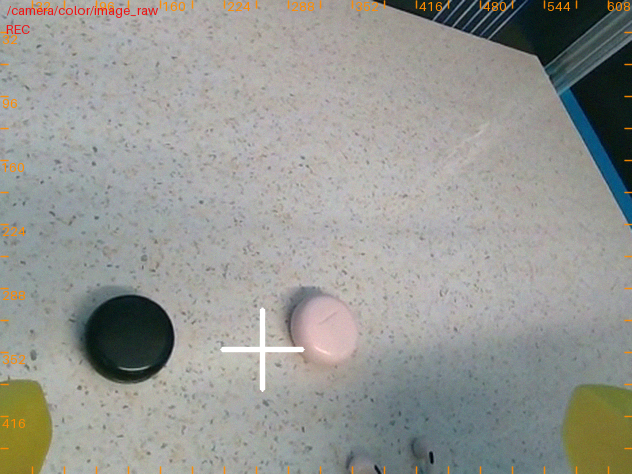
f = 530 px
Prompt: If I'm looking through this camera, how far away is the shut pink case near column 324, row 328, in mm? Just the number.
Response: 354

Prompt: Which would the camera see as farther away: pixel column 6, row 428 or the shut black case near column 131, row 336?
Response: shut black case near column 131, row 336

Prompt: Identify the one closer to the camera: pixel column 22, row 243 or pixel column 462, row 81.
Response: pixel column 22, row 243

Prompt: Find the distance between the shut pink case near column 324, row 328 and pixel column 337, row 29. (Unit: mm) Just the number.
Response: 359

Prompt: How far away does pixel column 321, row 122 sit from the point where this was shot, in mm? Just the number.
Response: 481

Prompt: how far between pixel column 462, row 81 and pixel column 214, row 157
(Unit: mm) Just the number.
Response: 389

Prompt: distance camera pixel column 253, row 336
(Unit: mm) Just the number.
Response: 346

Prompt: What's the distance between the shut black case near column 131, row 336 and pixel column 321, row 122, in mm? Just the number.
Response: 273

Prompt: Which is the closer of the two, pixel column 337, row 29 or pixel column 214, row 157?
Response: pixel column 214, row 157

